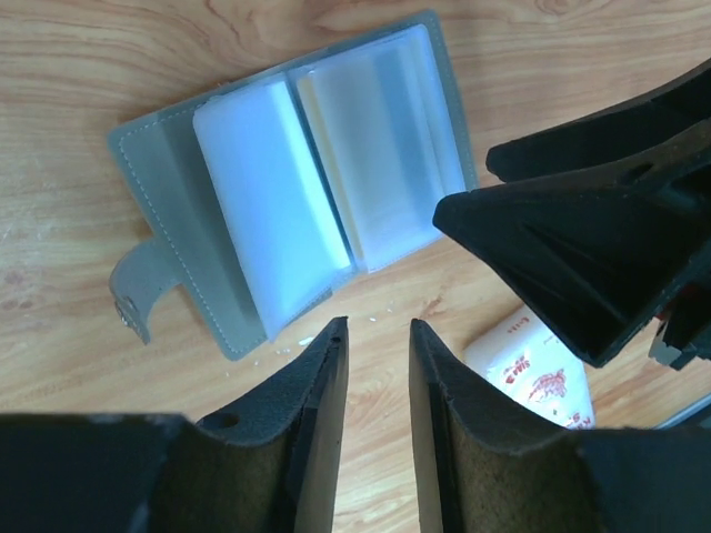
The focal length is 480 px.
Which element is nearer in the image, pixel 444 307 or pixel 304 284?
pixel 304 284

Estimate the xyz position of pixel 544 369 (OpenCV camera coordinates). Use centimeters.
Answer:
(11.7, 6.4, 29.0)

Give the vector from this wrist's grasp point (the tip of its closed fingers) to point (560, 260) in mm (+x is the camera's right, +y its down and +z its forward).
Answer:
(59, -21, 3)

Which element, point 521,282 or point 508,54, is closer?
point 521,282

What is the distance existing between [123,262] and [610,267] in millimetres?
183

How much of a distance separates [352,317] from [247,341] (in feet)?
0.18

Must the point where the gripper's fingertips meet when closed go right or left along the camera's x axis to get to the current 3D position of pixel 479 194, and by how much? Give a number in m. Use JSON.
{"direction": "right", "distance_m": 0.036}

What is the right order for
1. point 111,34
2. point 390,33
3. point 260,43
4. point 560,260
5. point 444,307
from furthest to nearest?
point 444,307 → point 390,33 → point 260,43 → point 111,34 → point 560,260

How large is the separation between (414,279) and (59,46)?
186 millimetres

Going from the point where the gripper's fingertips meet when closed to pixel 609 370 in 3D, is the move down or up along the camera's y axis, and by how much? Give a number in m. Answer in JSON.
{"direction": "down", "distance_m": 0.064}

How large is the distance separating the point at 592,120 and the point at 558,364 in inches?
6.79

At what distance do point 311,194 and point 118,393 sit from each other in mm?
123

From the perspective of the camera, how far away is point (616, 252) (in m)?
0.14

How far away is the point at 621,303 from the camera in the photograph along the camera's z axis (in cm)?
14.2

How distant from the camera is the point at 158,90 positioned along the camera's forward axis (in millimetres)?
190

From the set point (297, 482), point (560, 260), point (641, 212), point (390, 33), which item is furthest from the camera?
point (390, 33)

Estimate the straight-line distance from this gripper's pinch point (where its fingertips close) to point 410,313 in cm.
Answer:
12.5

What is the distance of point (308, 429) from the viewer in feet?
0.23

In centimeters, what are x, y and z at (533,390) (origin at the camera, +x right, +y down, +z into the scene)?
(11.1, 7.7, 29.2)

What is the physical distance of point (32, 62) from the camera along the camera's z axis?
0.17 m

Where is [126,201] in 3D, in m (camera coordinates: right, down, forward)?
(-0.091, -0.026, 0.196)

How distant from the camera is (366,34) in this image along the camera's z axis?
0.709ft

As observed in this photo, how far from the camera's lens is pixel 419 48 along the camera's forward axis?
0.698 ft

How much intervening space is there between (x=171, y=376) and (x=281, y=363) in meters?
0.05

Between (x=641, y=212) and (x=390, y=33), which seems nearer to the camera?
(x=641, y=212)

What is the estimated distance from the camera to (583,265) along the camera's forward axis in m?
0.15

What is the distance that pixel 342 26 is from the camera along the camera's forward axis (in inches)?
8.32
